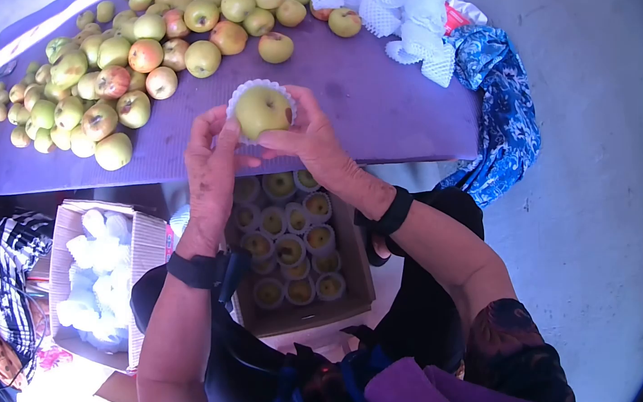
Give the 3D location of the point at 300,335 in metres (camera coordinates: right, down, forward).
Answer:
(-0.045, 0.392, 0.742)

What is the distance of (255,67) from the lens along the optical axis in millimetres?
451

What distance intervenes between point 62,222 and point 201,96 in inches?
21.72

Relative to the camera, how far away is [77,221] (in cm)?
56.4

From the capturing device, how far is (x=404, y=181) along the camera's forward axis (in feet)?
2.942

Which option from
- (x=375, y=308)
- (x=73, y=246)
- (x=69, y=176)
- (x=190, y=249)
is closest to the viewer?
(x=190, y=249)

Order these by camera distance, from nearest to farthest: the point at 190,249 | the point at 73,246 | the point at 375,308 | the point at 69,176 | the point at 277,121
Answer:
the point at 190,249, the point at 277,121, the point at 69,176, the point at 73,246, the point at 375,308

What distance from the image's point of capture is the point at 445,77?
1.508ft

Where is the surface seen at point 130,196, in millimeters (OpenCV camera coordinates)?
(-580, -6, 702)

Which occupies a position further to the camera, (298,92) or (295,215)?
(295,215)

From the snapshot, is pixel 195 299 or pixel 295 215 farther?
pixel 295 215

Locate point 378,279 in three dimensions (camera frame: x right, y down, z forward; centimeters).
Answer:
(18.0, 23.9, 81.7)

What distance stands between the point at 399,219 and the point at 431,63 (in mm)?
333

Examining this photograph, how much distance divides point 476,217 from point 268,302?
0.540 m

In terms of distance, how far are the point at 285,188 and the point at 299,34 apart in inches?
15.37

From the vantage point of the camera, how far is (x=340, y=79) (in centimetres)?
46.0

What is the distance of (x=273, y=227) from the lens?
0.725 meters

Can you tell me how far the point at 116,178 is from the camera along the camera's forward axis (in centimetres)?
37.0

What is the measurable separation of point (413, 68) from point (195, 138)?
432 mm

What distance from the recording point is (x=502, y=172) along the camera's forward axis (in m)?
0.476

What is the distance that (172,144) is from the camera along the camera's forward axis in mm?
398

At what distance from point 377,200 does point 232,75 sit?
13.43 inches
